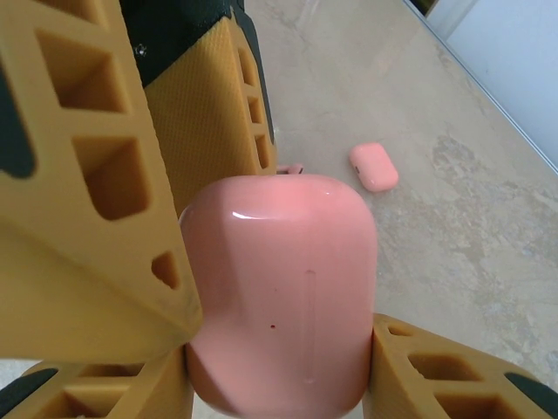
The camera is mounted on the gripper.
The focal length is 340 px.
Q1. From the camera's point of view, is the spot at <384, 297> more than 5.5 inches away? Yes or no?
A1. Yes

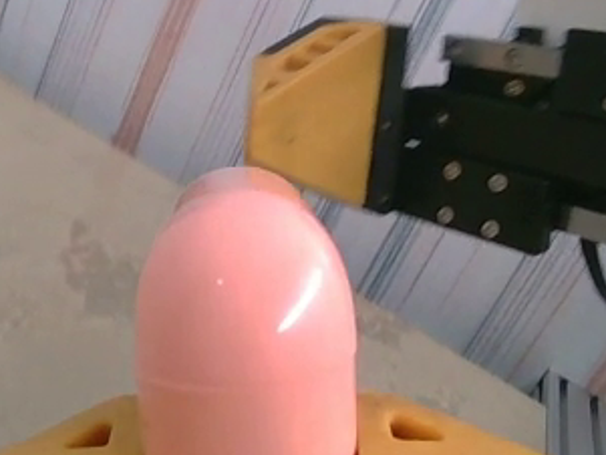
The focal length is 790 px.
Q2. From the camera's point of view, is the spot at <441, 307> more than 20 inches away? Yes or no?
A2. Yes

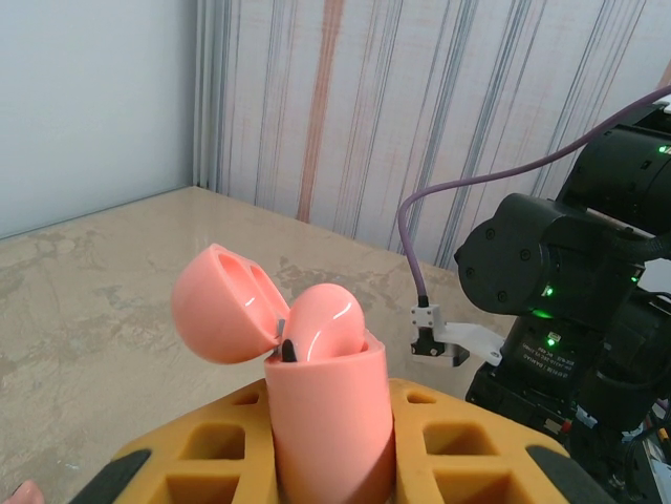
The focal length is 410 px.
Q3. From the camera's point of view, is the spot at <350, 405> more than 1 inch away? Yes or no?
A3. Yes

